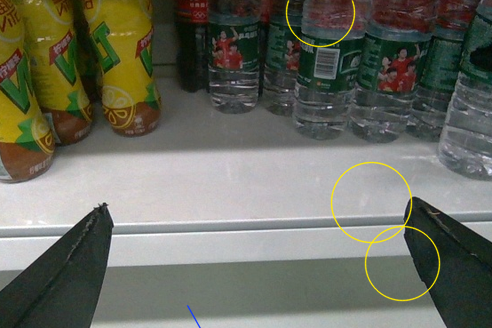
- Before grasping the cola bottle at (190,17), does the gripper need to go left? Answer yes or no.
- Yes
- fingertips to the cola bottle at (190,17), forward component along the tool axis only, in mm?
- 400 mm
